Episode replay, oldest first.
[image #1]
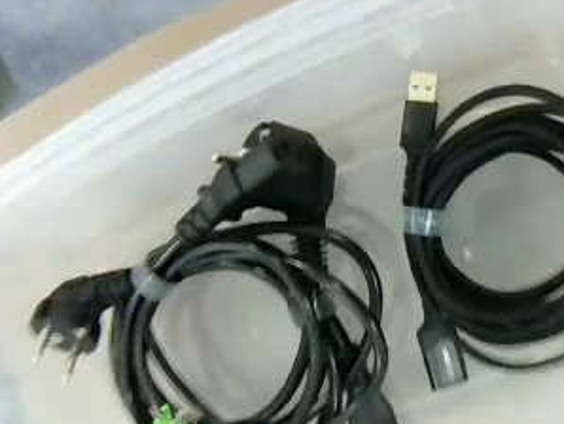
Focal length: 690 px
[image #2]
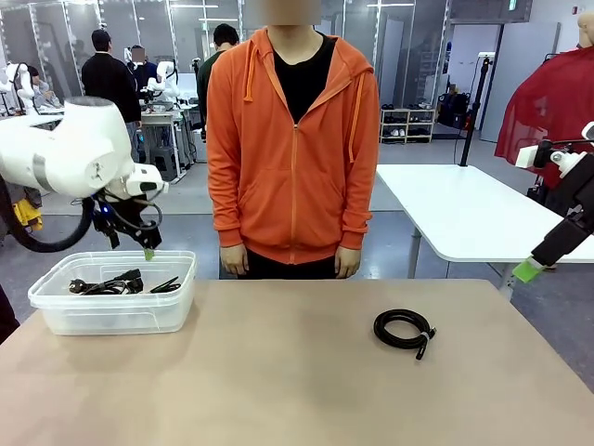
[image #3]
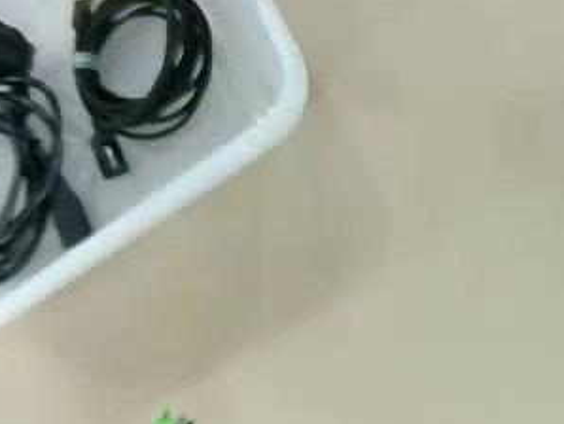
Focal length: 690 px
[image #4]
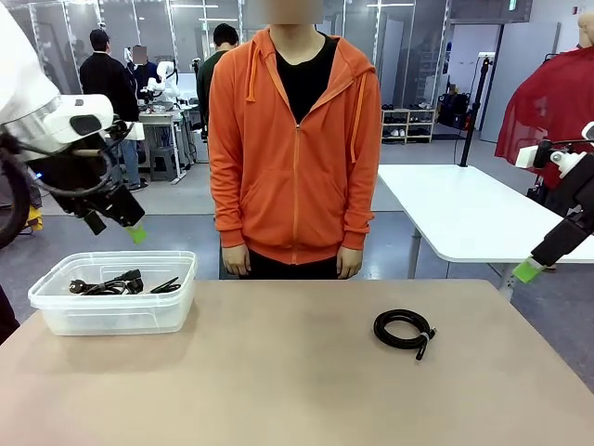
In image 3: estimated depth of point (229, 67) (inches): 17.8
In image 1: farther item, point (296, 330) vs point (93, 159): point (296, 330)
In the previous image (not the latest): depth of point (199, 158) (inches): 17.9
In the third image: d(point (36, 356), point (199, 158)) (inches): 7.4
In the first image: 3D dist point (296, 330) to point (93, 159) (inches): 5.1
